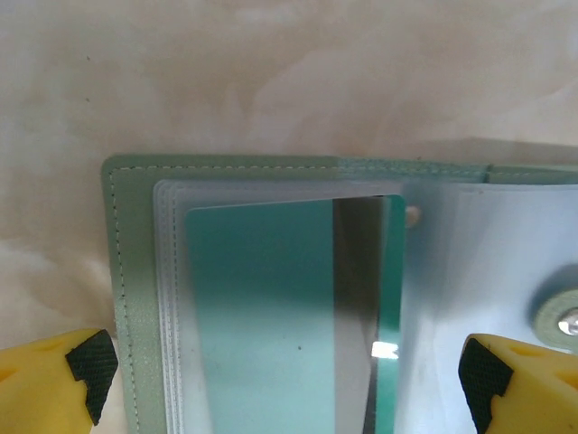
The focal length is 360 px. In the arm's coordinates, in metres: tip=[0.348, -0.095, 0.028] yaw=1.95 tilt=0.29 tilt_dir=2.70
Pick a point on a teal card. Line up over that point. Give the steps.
Teal card: pixel (262, 316)
Going straight down, the gripper lands at: (282, 340)
Error right in the picture ≈ -0.006 m
Error up in the picture ≈ 0.007 m
Picture right, in the arm's axes = (cos(yaw), sin(yaw)) = (cos(1.95), sin(1.95)) = (-0.370, 0.929)
Picture up, in the arm's axes = (-sin(yaw), cos(yaw)) = (-0.929, -0.370)
Move = error right × picture right + error up × picture up = -0.006 × (-0.370, 0.929) + 0.007 × (-0.929, -0.370) = (-0.004, -0.008) m
New position = tip + move = (0.348, -0.095) + (-0.004, -0.008) = (0.344, -0.103) m
Distance to move = √((-0.004)² + (-0.008)²) = 0.009 m
Lined up already (within 0.02 m)? 0.009 < 0.02, so yes
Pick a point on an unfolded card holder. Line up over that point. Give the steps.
Unfolded card holder: pixel (125, 271)
Going straight down, the gripper lands at: (282, 340)
Error right in the picture ≈ -0.041 m
Error up in the picture ≈ 0.019 m
Picture right, in the arm's axes = (cos(yaw), sin(yaw)) = (cos(1.95), sin(1.95)) = (-0.370, 0.929)
Picture up, in the arm's axes = (-sin(yaw), cos(yaw)) = (-0.929, -0.370)
Move = error right × picture right + error up × picture up = -0.041 × (-0.370, 0.929) + 0.019 × (-0.929, -0.370) = (-0.002, -0.045) m
New position = tip + move = (0.348, -0.095) + (-0.002, -0.045) = (0.346, -0.140) m
Distance to move = √((-0.002)² + (-0.045)²) = 0.045 m
Lined up already (within 0.02 m)? 0.045 ≥ 0.02, so no
